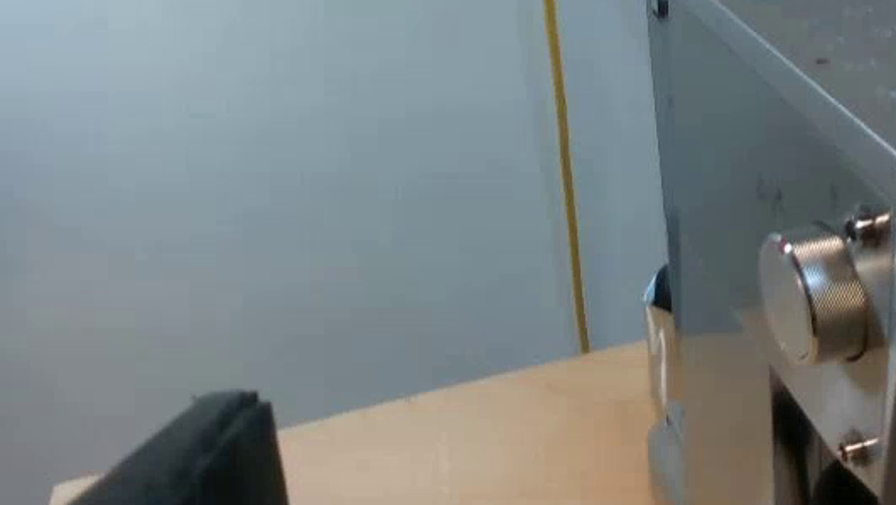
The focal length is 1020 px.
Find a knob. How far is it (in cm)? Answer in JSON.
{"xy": [812, 287], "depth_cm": 26.4}
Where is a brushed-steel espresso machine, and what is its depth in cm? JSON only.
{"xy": [864, 51], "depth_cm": 29.0}
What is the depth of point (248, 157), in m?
1.069
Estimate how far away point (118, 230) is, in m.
1.071
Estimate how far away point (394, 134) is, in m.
1.093
